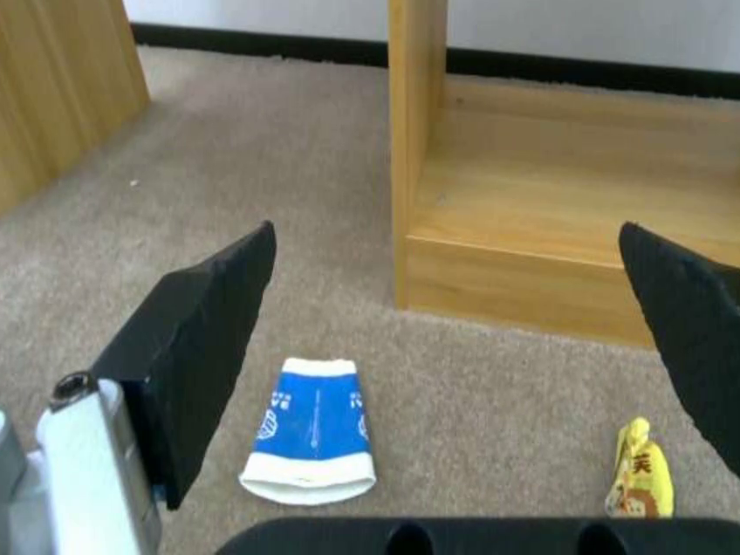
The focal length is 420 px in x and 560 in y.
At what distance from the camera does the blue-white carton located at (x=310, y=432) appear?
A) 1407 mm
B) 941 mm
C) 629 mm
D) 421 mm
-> D)
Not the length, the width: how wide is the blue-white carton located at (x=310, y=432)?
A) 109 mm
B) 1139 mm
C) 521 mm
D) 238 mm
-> A)
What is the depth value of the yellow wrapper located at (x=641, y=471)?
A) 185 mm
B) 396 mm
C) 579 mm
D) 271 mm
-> B)
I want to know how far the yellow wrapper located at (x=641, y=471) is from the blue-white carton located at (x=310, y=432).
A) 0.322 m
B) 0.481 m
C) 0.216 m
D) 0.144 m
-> A)
